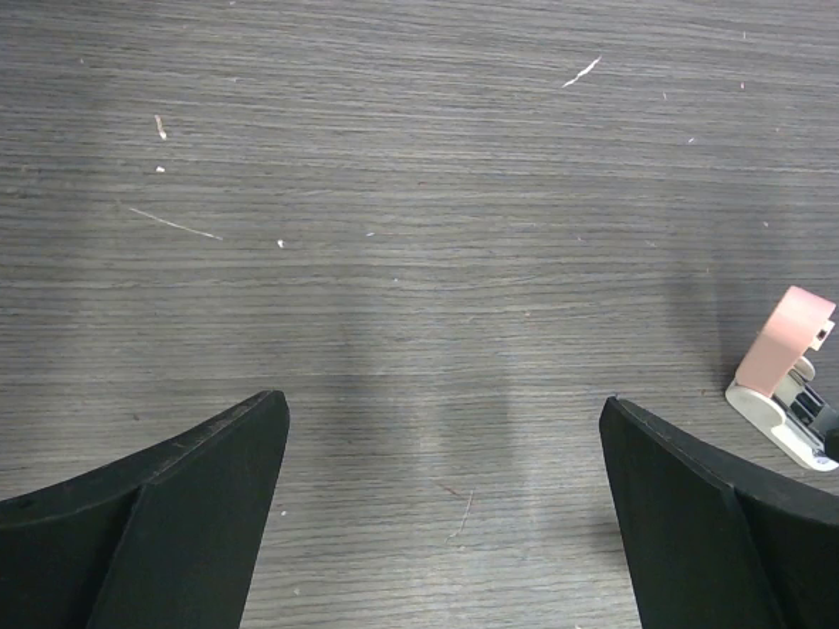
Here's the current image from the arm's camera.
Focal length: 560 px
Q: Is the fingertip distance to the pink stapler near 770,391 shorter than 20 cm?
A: Yep
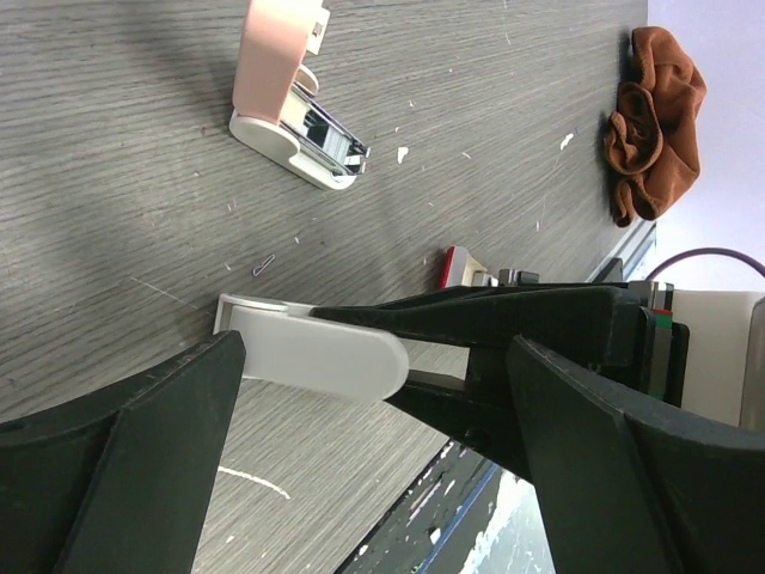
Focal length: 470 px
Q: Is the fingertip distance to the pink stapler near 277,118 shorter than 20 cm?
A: Yep
